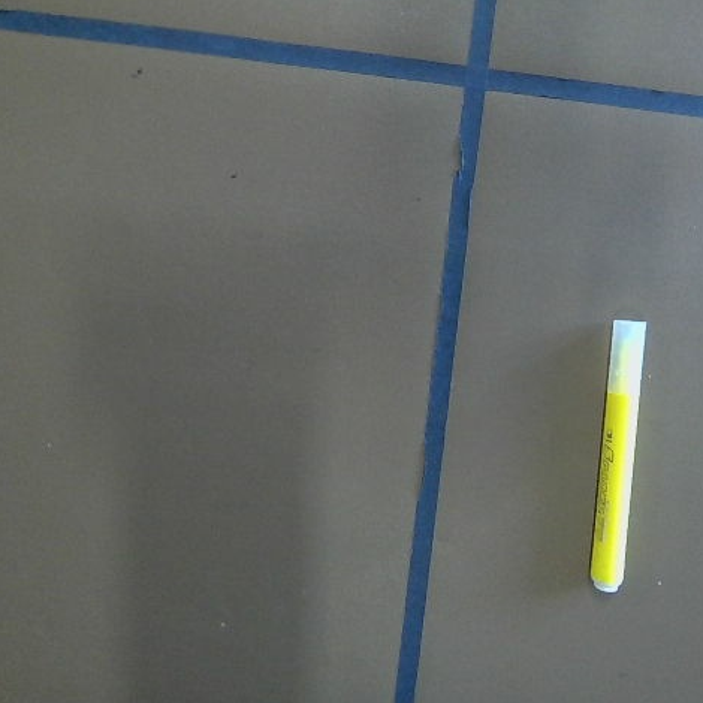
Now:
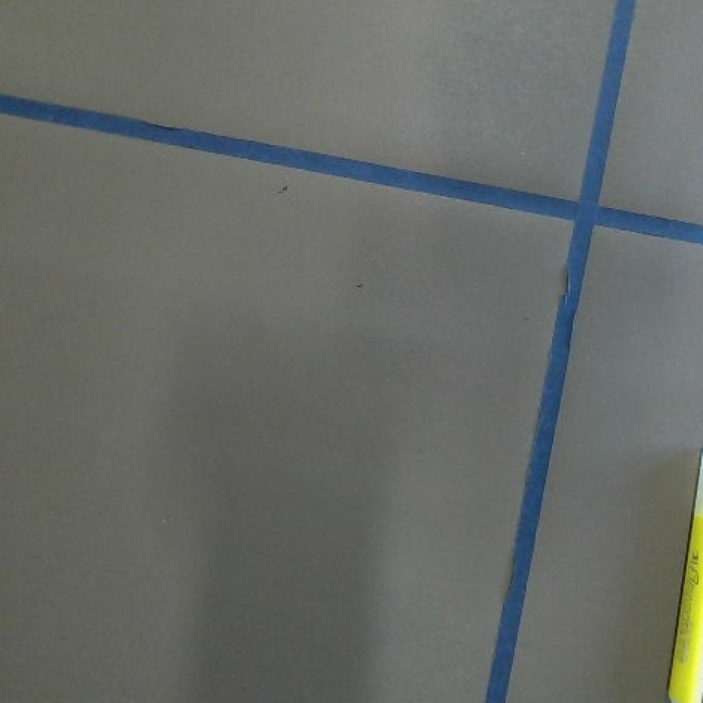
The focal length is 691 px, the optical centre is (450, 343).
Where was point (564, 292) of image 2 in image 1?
[458, 167]
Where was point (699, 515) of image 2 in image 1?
[612, 392]
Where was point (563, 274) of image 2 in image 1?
[455, 147]
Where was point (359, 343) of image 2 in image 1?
[240, 239]
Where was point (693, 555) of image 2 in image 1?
[608, 433]
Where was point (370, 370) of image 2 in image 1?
[254, 267]
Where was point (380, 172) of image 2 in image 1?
[244, 46]
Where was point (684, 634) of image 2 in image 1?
[602, 513]
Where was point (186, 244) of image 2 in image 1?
[36, 143]
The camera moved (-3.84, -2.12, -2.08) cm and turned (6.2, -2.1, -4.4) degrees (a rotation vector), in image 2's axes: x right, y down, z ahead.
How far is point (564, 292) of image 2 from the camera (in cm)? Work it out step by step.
Match in image 1: (458, 167)
Lens distortion: small
Corrected for the turn = (458, 167) rotated by (-6.2, 2.1, 4.4) degrees = (493, 247)
Shift in x = 493 - 564 = -71 px
Pixels from centre = 493 - 450 = 43 px
Depth = (focal length × move right - pixels from centre × move ahead) / shift = (691 × (-3.84) - 43 × (-2.08)) / (-71) = (-2653.44 - (-89.44)) / (-71) = -2564 / (-71) = 36.1 cm
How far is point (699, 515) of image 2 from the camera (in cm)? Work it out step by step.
Match in image 1: (612, 392)
Lens distortion: small
Corrected for the turn = (612, 392) rotated by (-6.2, 2.1, 4.4) degrees = (634, 482)
Shift in x = 634 - 699 = -65 px
Pixels from centre = 634 - 450 = 184 px
Depth = (focal length × move right - pixels from centre × move ahead) / shift = (691 × (-3.84) - 184 × (-2.08)) / (-65) = (-2653.44 - (-382.72)) / (-65) = -2270.72 / (-65) = 34.9 cm
